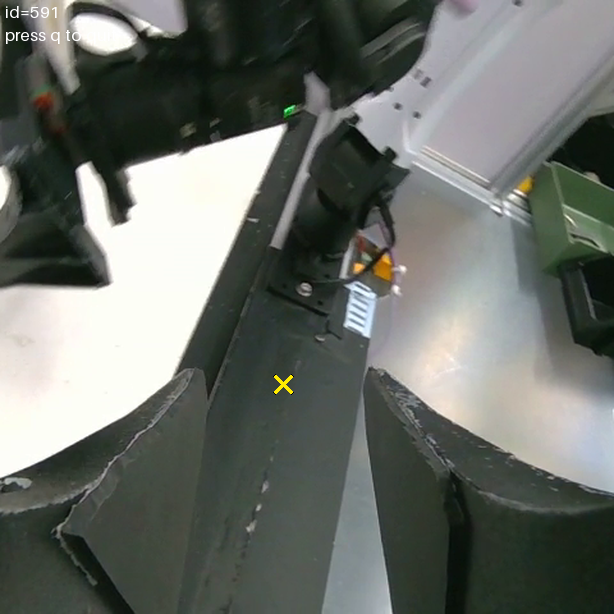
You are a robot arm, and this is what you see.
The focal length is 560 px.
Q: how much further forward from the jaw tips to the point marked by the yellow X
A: Close to 18.7 cm.
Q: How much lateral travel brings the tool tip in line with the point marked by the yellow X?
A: My estimate is 0.9 cm left.
